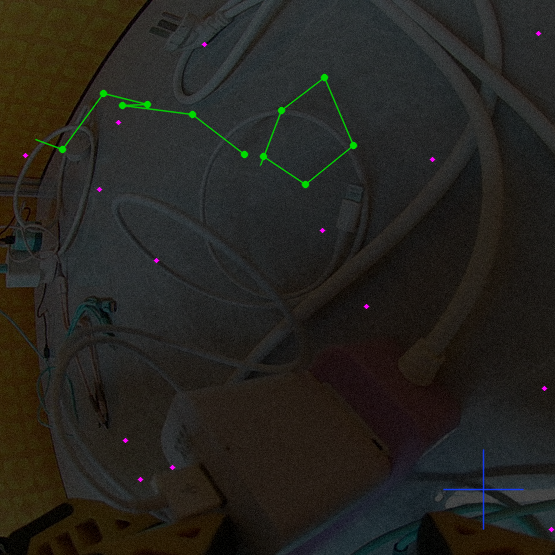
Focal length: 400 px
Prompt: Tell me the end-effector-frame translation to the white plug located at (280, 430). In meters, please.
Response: 0.013 m left, 0.011 m up and 0.023 m forward

